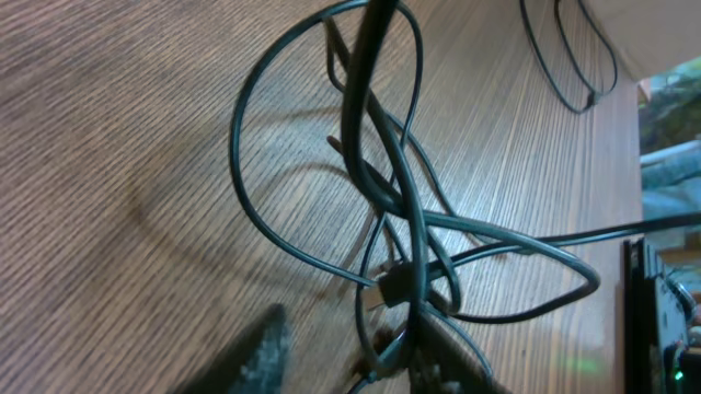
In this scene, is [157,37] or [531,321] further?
[531,321]

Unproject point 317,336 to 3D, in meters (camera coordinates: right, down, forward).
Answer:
(-0.015, 0.063, 0.161)

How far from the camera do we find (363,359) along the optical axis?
0.171 metres

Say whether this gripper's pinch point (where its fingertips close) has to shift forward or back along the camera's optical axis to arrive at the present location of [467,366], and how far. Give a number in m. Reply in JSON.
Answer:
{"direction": "back", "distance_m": 0.033}

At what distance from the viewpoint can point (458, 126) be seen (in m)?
0.267

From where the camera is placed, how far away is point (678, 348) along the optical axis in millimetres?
325

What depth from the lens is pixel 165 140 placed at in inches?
5.65

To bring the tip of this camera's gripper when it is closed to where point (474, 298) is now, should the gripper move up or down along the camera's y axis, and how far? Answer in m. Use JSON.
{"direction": "down", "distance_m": 0.031}

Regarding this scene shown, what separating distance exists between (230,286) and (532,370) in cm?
22.2

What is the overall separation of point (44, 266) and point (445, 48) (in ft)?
0.927

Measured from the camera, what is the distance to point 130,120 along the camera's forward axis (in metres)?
0.138

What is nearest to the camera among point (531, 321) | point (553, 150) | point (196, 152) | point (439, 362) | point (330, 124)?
point (439, 362)

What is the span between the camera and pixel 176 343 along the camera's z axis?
0.421 ft

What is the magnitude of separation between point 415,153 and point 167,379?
6.98 inches

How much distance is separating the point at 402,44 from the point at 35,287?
240 millimetres

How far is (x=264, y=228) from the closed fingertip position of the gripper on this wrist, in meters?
0.069

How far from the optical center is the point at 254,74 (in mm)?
168

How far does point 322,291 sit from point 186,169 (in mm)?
81

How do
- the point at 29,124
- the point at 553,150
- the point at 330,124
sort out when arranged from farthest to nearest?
the point at 553,150 > the point at 330,124 > the point at 29,124

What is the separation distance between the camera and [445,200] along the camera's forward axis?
0.773ft

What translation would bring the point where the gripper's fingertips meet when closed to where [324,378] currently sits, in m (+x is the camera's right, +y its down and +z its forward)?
(-0.011, 0.047, 0.063)

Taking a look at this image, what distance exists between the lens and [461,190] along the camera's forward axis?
25.0 centimetres

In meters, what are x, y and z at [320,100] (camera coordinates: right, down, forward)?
(-0.017, -0.054, 0.196)

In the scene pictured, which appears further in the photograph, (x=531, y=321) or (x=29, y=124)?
(x=531, y=321)

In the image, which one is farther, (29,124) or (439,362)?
(29,124)

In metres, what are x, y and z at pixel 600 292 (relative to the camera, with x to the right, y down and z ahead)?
(0.243, 0.092, 0.341)
